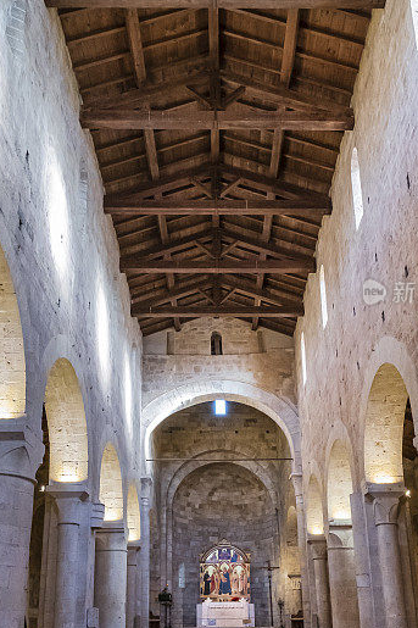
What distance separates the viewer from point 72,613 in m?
15.0

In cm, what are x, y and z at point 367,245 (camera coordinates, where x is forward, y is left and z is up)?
(1457, -284, 122)

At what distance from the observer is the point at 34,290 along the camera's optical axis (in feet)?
37.7

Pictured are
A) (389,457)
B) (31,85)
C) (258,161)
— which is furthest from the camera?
(258,161)

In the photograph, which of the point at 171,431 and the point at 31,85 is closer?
the point at 31,85

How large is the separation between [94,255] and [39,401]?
692 cm

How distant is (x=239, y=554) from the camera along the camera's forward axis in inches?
1427

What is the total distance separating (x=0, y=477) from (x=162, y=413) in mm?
17448

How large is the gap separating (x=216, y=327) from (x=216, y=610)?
469 inches

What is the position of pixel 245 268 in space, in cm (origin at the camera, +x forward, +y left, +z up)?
(2267, -102, 125)

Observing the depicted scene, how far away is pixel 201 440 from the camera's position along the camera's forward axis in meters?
35.2

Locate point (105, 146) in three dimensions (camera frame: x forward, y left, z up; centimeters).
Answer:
(1820, 231, 372)

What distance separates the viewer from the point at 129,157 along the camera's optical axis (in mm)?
19116

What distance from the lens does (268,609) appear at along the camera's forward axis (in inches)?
1380

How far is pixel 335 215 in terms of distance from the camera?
18751 mm

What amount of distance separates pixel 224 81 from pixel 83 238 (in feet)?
15.0

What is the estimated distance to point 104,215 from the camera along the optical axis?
19.7 metres

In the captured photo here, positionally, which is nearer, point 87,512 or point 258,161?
point 87,512

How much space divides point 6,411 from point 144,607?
1767 centimetres

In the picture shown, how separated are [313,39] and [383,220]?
171 inches

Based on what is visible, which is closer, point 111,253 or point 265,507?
point 111,253

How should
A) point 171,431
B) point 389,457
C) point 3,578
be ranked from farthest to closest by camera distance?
point 171,431 > point 389,457 > point 3,578

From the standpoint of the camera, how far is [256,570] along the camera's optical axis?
3575 centimetres
